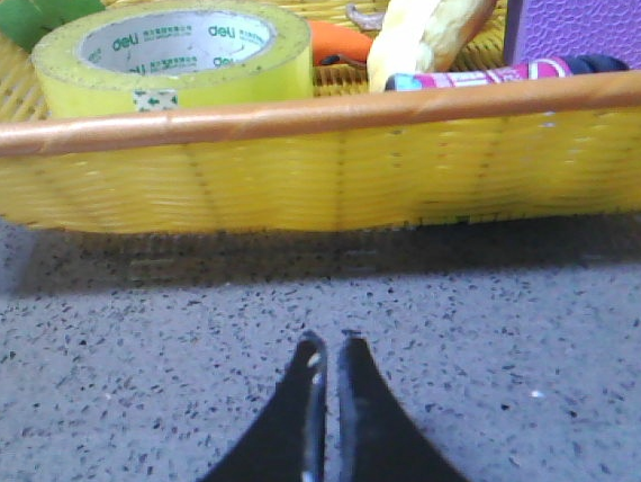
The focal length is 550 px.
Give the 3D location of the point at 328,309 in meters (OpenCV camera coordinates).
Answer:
(0.003, 0.023, 0.183)

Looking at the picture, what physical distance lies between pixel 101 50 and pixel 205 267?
113mm

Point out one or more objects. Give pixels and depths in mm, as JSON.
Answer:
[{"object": "yellow basket", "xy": [322, 171], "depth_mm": 162}, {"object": "tape", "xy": [172, 57], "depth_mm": 266}, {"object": "carrot", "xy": [340, 43], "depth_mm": 301}]

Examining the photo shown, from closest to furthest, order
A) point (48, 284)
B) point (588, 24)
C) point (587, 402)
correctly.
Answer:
point (587, 402)
point (48, 284)
point (588, 24)

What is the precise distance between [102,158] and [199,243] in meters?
0.07

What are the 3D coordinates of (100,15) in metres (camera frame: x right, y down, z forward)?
(-0.100, -0.103, 0.251)

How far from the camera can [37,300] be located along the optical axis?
0.630 feet

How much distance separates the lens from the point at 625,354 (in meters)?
0.17

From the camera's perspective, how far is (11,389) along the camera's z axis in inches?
6.50

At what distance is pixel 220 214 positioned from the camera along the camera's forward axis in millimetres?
185

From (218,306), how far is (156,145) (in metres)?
0.06

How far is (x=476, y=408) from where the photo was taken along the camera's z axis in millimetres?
153

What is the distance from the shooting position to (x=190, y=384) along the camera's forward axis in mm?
163

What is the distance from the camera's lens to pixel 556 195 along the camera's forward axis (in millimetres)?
183

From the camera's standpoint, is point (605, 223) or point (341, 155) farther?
point (605, 223)

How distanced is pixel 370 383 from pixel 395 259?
0.11 metres

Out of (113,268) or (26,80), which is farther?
(26,80)

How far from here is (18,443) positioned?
151mm
